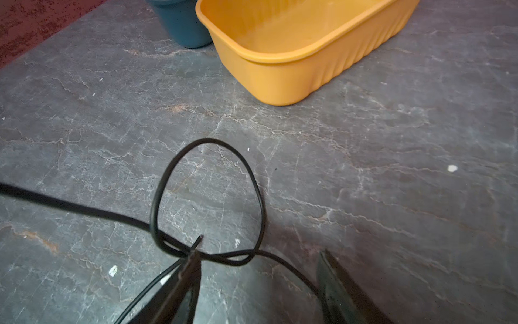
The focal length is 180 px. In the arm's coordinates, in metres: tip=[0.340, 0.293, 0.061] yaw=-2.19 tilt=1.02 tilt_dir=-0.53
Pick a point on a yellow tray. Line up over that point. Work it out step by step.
Yellow tray: at (280, 81)
Spot straight below the gripper: (264, 265)
Gap right in the image ≈ 0.024 m
Gap up in the image ≈ 0.131 m
Image right, in the arm's axes = (cos(yaw), sin(yaw)) = (cos(-2.19), sin(-2.19)) = (-0.580, -0.814)
Image up, in the arm's axes = (-sin(yaw), cos(yaw)) = (0.814, -0.580)
Move = gap right × image right + gap up × image up = 0.024 × (-0.580, -0.814) + 0.131 × (0.814, -0.580) = (0.093, -0.096) m
Target = tip + move = (0.340, 0.293) + (0.093, -0.096) = (0.433, 0.197) m
Distance to move = √(0.093² + (-0.096)²) = 0.134 m
Lined up to begin with (within 0.02 m)? 0.134 ≥ 0.02, so no
